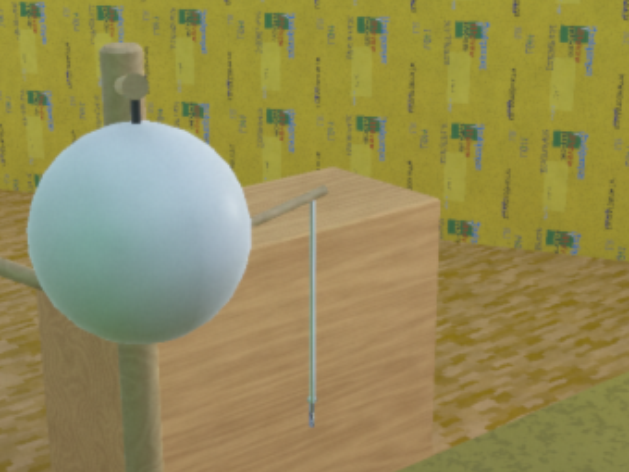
Guess how far the ball at <139, 232> is from the lens. [feet]
1.1 feet.
What's the 3D distance the ball at <139, 232> to point <39, 367> in feet?
8.2 feet.
Point <143, 332> and point <39, 367>: which one is nearer to the camera?
Point <143, 332>.
At what distance from the camera does point <241, 424> appear in feet?
6.2 feet.
Give the 3D distance separating point <241, 424> and point <111, 439>. [feet]
0.7 feet.
Give the 3D distance separating point <417, 256> and point <502, 348>. [feet]
2.9 feet.
Depth to point <411, 363>, please. [feet]
6.9 feet.
what is distance of point <111, 439> to the camera
[feet]
5.9 feet.
